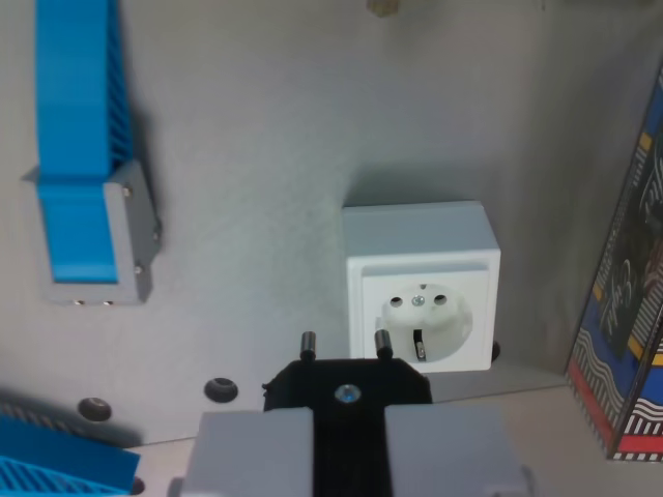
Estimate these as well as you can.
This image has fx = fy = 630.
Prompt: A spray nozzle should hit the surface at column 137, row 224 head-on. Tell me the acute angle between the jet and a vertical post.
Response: Around 90°.

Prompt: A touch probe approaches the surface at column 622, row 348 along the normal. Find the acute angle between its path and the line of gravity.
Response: Around 89°.

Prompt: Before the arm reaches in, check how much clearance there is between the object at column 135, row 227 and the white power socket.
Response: Around 8 cm.

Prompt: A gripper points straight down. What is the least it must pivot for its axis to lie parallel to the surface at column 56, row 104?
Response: Around 69°.

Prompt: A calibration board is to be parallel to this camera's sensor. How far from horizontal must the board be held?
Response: Around 29°.

